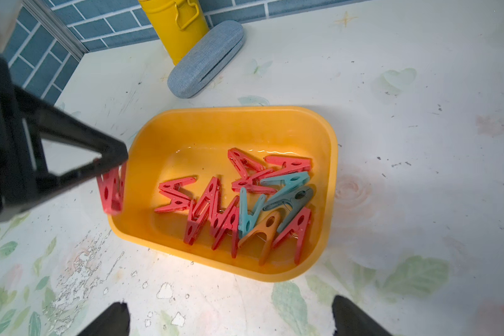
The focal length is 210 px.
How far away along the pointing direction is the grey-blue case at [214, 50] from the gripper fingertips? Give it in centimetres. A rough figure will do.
Along where the gripper points, the separation between its tips and the grey-blue case at [214, 50] is 35 cm.

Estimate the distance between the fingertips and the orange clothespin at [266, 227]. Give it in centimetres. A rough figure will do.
Right now, the orange clothespin at [266, 227] is 15 cm from the gripper tips.

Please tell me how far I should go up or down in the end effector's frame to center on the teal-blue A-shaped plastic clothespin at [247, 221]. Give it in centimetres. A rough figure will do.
The up/down move of the end effector in its own frame that lines it up with the teal-blue A-shaped plastic clothespin at [247, 221] is 6 cm down.

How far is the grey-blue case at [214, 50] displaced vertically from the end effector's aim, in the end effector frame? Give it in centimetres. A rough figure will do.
Looking through the wrist camera, the vertical separation between the gripper's forward line and the grey-blue case at [214, 50] is 12 cm up.

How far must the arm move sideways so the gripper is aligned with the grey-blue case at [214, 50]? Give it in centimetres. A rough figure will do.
The arm's lateral step to align the jaws with the grey-blue case at [214, 50] is 2 cm to the left.

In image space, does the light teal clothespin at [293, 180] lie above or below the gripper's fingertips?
The light teal clothespin at [293, 180] appears above the gripper's fingertips in the image.

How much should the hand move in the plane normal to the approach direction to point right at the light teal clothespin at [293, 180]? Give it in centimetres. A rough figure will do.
To center the light teal clothespin at [293, 180] on the tool axis, the gripper moves 8 cm to the right and 2 cm down.

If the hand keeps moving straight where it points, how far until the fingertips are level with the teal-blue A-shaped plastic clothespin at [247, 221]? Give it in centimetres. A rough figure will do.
The teal-blue A-shaped plastic clothespin at [247, 221] lies ahead of the gripper tips, along the gripper axis, by 14 cm.

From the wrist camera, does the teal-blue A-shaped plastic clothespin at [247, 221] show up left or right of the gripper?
To line up with the teal-blue A-shaped plastic clothespin at [247, 221], the gripper must shift right.

